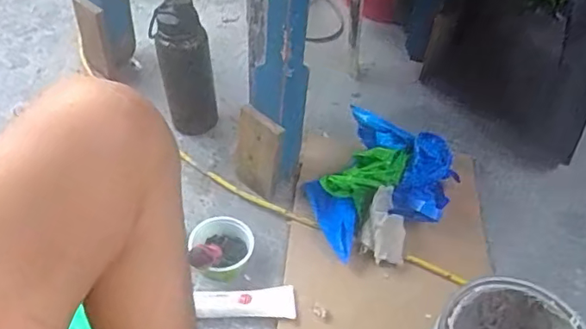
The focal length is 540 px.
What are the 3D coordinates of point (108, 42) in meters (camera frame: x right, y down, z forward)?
(-0.355, -0.234, 1.036)

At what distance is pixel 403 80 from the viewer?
1.219 m

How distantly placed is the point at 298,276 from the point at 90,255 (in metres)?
0.458

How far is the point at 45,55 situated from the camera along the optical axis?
1159 mm

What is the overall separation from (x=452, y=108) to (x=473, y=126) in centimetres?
6.5

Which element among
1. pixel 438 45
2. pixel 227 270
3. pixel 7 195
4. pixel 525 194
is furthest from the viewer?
pixel 438 45

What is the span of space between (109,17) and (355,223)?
1.997ft

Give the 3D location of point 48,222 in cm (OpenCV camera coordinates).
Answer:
(-17.3, 4.1, 38.1)

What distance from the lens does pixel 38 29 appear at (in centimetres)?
122.5

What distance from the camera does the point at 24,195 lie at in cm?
37.7

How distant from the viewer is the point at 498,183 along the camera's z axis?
0.981 m

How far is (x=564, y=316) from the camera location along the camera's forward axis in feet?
1.903

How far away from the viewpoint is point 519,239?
90.2cm

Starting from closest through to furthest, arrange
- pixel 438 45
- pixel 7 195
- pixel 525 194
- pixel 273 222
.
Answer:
pixel 7 195
pixel 273 222
pixel 525 194
pixel 438 45

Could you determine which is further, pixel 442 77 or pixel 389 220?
pixel 442 77

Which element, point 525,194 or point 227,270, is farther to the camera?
point 525,194

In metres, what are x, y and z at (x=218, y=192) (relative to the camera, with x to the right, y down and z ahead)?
(-0.128, 0.048, 0.927)

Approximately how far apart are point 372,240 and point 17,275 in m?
0.542

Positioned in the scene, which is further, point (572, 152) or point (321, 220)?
point (572, 152)

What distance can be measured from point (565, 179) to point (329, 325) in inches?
21.35

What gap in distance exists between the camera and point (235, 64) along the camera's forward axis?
1.164m

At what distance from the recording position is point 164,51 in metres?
0.920

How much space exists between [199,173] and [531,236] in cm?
58.0
